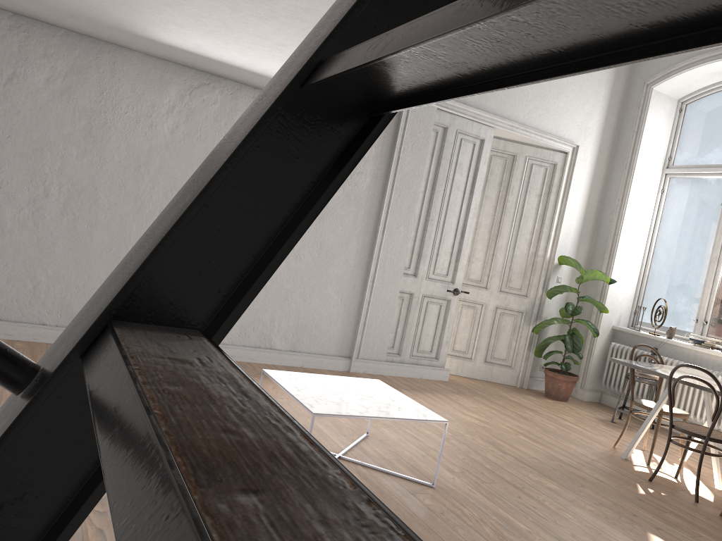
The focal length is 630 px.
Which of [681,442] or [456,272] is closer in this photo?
[681,442]

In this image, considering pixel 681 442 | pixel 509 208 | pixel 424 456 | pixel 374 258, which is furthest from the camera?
pixel 509 208

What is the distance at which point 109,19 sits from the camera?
4.32 meters

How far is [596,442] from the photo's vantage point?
5.47m

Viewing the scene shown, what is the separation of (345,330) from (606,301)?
3.24 meters

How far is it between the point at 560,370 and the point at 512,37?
7.32 meters

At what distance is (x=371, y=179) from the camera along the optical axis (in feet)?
20.3

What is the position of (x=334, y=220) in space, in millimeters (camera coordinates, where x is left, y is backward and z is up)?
(257, -6069, 535)

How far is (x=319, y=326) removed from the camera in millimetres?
6146

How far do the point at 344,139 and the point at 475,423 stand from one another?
506cm

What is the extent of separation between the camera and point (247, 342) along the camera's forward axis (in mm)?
5841

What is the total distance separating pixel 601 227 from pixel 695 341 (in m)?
1.73

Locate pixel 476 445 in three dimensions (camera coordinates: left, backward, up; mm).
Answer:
(-849, -4606, -1251)

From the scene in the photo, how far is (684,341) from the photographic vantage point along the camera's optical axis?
688 cm

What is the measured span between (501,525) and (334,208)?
357cm

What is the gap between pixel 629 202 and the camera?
24.0 feet

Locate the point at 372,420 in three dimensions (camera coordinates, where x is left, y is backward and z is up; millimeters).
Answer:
(-87, -4702, -1092)

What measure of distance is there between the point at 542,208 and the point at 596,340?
1.69 m

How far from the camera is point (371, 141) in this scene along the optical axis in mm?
485

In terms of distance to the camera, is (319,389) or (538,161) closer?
(319,389)

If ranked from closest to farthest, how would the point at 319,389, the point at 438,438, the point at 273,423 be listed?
the point at 273,423, the point at 319,389, the point at 438,438

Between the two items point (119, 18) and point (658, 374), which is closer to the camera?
point (119, 18)

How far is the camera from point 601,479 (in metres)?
4.39
